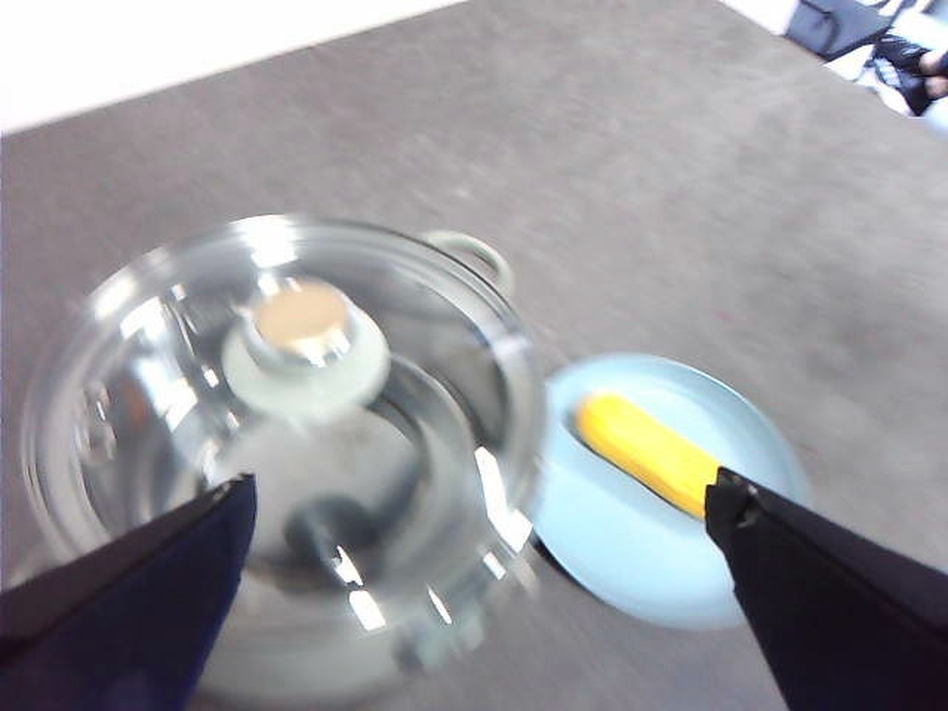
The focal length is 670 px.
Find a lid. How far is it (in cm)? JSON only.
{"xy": [334, 362], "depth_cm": 29.4}
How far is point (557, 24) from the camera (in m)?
0.834
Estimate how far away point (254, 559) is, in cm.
38.3
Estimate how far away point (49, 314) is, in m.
0.498
